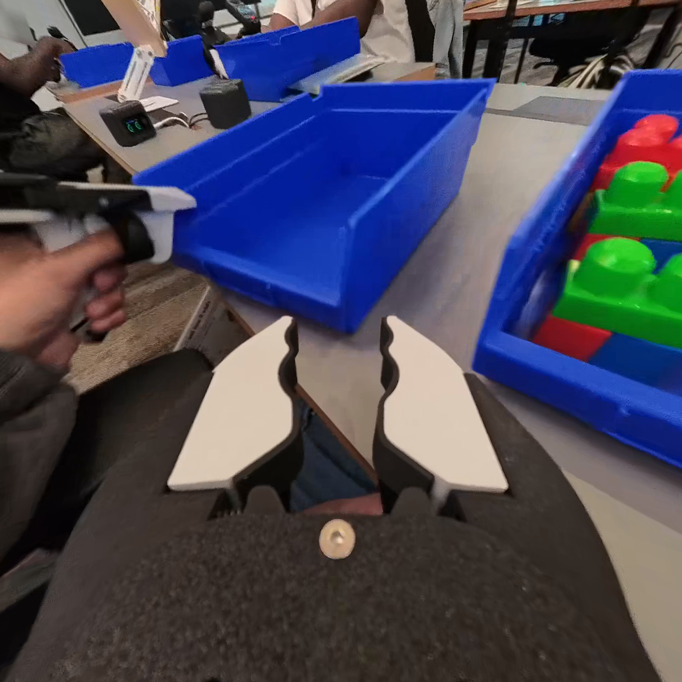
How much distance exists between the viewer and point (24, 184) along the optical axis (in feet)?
0.56

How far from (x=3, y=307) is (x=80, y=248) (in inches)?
2.27

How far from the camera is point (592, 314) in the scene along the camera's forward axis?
156mm

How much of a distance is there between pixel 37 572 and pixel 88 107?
4.619ft

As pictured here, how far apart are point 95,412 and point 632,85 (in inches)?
20.47

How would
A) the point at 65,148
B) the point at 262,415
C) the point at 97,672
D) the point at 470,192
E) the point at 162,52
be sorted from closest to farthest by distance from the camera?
the point at 97,672 < the point at 262,415 < the point at 470,192 < the point at 162,52 < the point at 65,148

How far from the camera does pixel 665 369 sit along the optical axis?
0.510 feet

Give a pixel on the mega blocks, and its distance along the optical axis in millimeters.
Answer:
(623,287), 144 millimeters

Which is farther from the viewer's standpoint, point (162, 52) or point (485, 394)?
point (162, 52)

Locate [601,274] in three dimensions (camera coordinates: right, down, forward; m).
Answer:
(0.131, -0.034, 0.144)

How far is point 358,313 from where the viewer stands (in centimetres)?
22.1

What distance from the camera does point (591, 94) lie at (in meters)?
0.51

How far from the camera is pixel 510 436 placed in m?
0.07

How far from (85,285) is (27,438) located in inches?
4.31

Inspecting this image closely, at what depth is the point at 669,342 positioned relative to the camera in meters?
0.15

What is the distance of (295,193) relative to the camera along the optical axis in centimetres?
37.2

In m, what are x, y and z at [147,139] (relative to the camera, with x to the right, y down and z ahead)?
(-0.409, -0.428, 0.606)

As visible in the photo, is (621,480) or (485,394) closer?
(485,394)
